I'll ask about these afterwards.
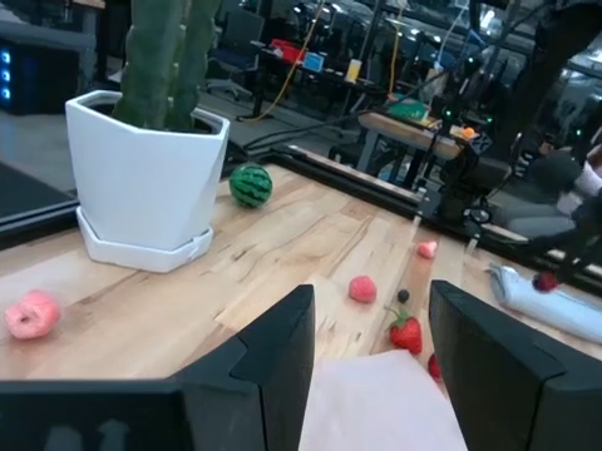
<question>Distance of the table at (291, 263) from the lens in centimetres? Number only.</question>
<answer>48.9</answer>
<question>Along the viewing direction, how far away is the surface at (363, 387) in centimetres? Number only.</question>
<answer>33.3</answer>
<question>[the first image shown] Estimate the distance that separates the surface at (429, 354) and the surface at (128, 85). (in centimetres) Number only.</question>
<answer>38.0</answer>
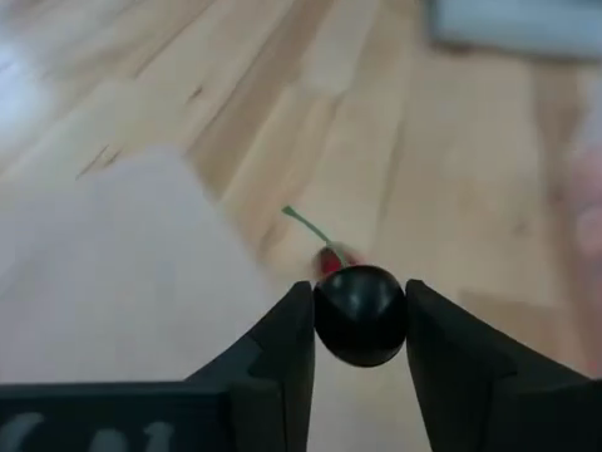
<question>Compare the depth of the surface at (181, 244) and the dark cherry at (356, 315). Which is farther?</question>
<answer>surface at (181, 244)</answer>
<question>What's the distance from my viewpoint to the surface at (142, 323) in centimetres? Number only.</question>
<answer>18.3</answer>
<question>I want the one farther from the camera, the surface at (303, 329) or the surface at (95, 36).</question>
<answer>surface at (95, 36)</answer>
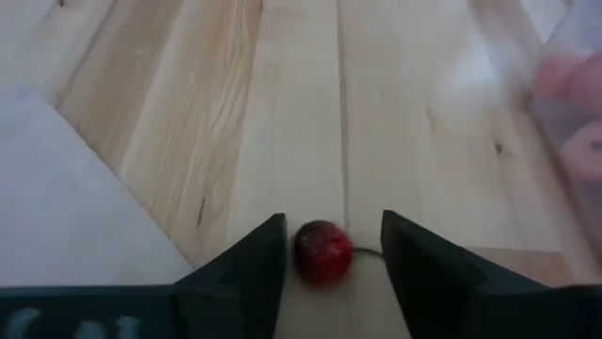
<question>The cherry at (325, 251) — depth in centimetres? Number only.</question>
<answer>9.3</answer>
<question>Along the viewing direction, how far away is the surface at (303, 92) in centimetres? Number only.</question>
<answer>14.5</answer>
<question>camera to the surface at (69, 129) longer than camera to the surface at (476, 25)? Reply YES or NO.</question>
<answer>NO</answer>
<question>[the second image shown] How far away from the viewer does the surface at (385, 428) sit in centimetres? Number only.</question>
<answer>15.4</answer>
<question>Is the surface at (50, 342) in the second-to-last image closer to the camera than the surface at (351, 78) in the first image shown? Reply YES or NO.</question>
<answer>YES</answer>
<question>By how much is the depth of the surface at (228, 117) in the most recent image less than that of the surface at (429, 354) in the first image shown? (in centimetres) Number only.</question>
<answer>26.9</answer>
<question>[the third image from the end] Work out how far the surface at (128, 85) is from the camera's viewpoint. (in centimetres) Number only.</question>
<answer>36.7</answer>
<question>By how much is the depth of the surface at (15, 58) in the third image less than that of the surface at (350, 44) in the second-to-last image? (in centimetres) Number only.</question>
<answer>21.5</answer>
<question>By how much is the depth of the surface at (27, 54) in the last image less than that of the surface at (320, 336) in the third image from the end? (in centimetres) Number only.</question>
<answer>24.4</answer>
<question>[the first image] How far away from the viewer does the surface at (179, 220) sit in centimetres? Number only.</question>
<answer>38.9</answer>
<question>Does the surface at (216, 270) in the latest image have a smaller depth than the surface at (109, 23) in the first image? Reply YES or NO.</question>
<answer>YES</answer>
